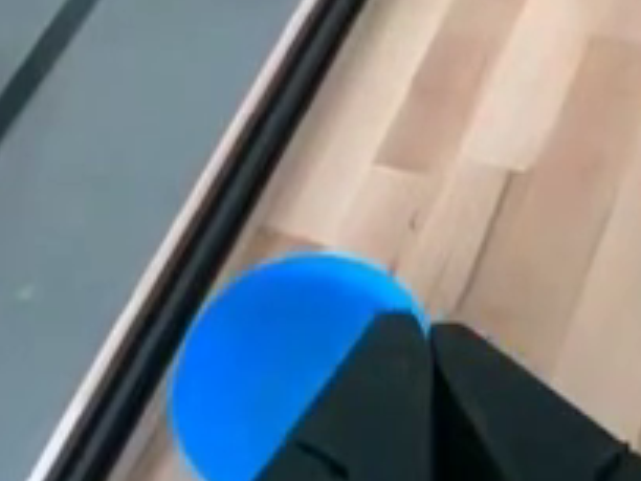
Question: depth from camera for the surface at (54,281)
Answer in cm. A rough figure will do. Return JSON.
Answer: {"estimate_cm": 168}

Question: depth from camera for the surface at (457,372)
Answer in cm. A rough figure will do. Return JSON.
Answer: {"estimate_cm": 9}

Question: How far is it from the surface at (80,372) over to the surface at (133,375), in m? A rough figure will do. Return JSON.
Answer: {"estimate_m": 1.09}

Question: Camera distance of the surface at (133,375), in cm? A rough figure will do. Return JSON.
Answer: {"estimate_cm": 52}

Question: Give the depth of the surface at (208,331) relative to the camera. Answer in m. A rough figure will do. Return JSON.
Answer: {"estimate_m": 0.48}

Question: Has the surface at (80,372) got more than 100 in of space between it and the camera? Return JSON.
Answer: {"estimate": false}

